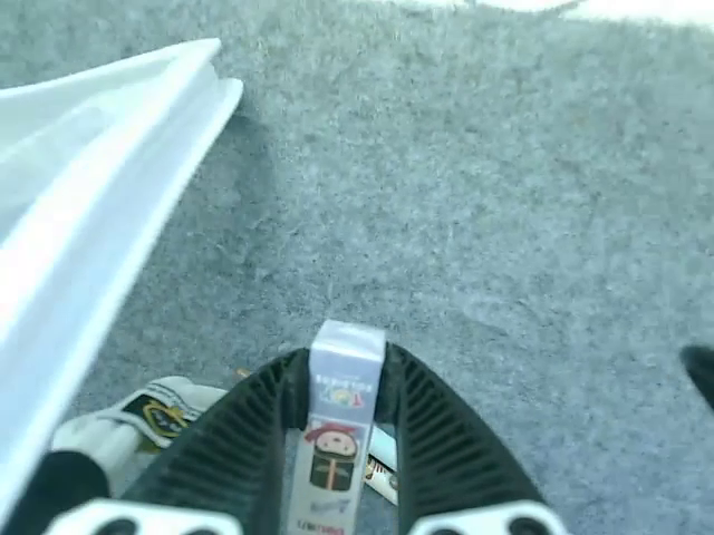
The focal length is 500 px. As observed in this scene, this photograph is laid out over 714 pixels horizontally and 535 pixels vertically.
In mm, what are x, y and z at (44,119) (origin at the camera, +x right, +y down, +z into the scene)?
(-131, -60, 203)

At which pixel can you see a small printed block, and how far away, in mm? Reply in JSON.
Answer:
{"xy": [334, 436], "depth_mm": 124}

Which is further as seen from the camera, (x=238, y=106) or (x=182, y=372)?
(x=182, y=372)

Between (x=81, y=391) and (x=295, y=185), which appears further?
(x=81, y=391)

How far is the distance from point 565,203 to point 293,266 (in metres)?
0.12

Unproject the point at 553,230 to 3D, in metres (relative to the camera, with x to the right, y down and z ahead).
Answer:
(0.077, -0.016, 0.211)

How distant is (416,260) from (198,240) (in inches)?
3.92

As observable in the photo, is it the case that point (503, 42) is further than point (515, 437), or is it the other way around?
point (515, 437)

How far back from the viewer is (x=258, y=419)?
101mm

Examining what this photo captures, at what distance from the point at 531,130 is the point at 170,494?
0.600 feet

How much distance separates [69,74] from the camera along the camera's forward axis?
0.722 ft

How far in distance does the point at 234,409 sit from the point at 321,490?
0.131 feet

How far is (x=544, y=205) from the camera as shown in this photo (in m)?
0.21

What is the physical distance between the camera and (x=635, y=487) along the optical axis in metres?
0.23

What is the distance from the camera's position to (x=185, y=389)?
0.23m

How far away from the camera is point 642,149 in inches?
7.92

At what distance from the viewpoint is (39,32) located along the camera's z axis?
0.715 feet

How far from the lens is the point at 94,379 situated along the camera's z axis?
0.25 meters
